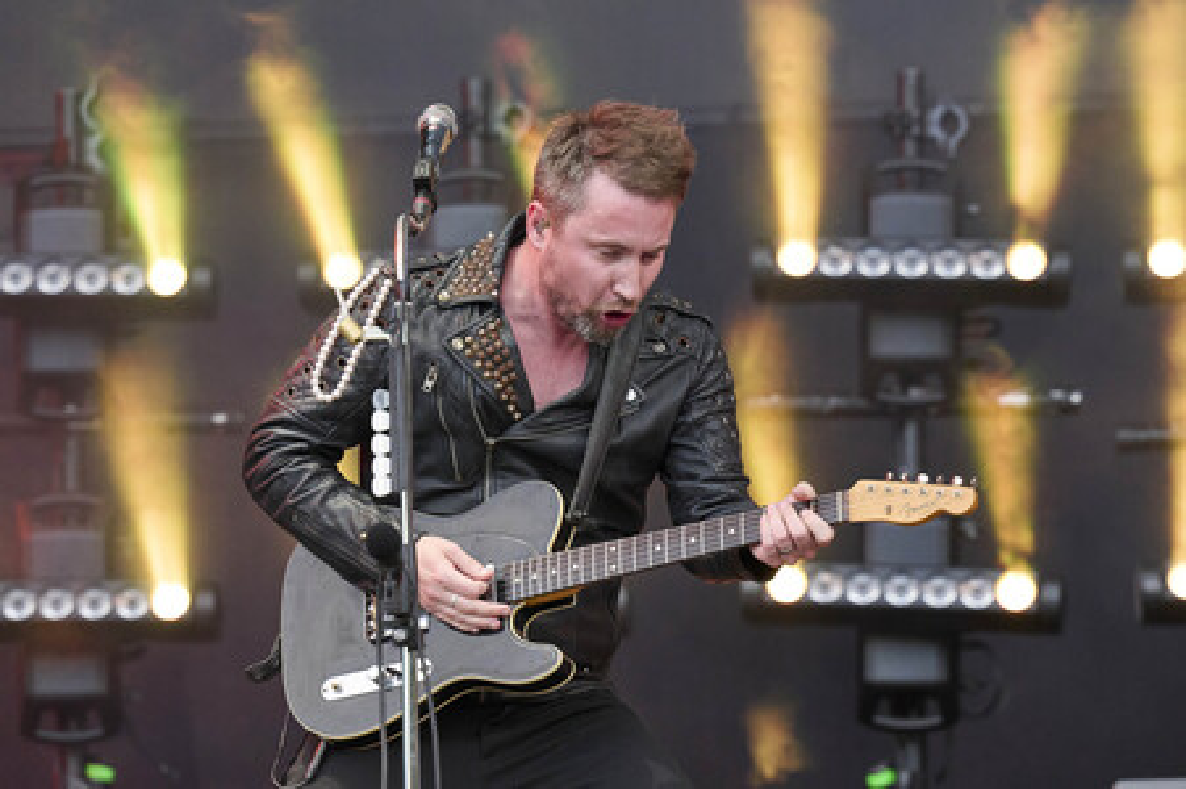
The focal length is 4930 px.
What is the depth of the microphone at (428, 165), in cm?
622.0
